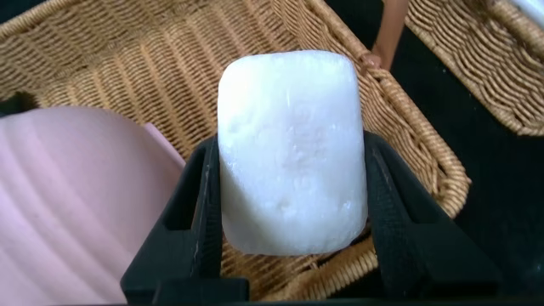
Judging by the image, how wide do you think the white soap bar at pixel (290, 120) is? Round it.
0.06 m
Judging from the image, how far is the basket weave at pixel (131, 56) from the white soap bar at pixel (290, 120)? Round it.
0.25 m
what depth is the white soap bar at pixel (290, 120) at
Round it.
0.10 m
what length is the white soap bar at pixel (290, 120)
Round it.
0.08 m
